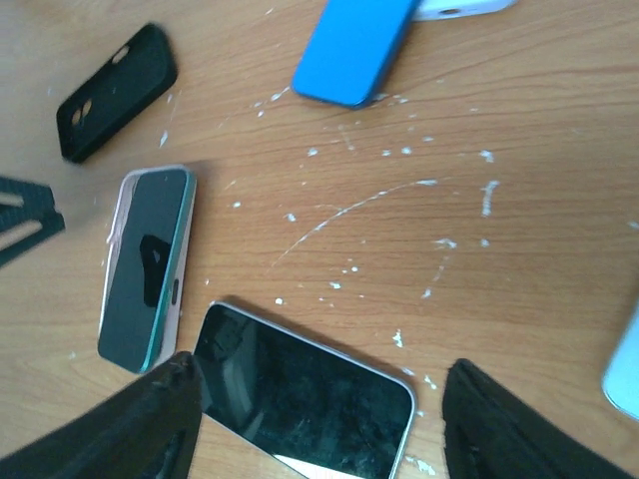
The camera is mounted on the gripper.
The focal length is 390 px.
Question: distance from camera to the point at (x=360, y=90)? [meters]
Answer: The camera is separated from the point at (x=360, y=90) by 0.237 meters.

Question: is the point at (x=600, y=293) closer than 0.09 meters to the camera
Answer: no

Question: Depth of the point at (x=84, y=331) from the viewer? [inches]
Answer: The point at (x=84, y=331) sits 13.1 inches from the camera.

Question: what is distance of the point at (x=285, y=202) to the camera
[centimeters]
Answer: Seen from the camera, the point at (x=285, y=202) lies at a depth of 26.7 centimeters.

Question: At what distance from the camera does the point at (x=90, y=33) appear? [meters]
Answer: From the viewpoint of this photo, the point at (x=90, y=33) is 0.427 meters away.

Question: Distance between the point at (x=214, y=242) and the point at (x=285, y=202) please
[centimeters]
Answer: Measured point to point, the point at (x=214, y=242) and the point at (x=285, y=202) are 6.4 centimeters apart.

